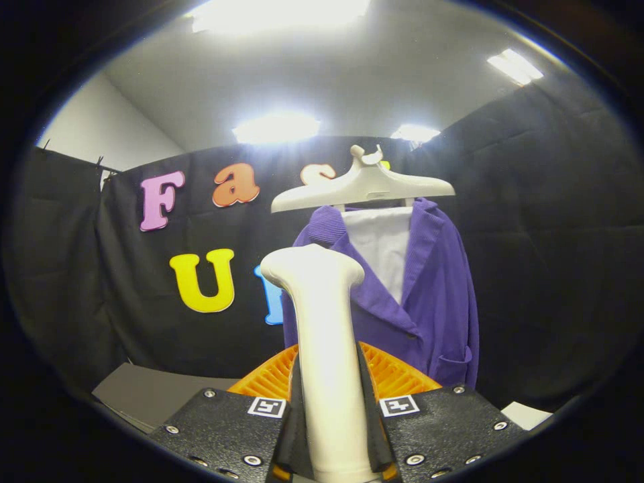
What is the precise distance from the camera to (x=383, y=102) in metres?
2.35

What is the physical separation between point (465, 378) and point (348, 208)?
52.9 cm

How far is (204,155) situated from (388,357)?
1.22 meters

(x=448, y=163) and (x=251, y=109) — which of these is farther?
(x=251, y=109)

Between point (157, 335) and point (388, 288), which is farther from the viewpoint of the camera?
point (157, 335)

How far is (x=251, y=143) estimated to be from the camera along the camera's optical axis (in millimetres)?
1023

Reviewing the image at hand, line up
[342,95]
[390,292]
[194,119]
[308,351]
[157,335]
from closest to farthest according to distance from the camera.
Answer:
[308,351]
[390,292]
[157,335]
[194,119]
[342,95]

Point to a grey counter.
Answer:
[151, 396]

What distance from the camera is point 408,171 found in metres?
1.20

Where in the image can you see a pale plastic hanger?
(363,188)

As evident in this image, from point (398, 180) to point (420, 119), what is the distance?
11.575 ft

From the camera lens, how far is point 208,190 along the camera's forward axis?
92.8cm

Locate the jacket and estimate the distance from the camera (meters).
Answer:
(426,295), 0.349 meters

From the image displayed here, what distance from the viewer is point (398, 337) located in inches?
13.35

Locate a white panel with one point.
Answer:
(384, 248)

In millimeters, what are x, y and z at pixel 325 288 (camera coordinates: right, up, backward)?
(2, -37, -148)

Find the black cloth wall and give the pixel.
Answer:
(560, 235)

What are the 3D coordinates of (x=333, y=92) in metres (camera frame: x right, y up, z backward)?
(0.109, 2.095, -2.100)

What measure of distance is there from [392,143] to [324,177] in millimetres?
575

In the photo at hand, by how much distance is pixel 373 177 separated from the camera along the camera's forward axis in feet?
1.32

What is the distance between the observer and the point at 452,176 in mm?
864

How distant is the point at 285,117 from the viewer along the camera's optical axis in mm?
2608
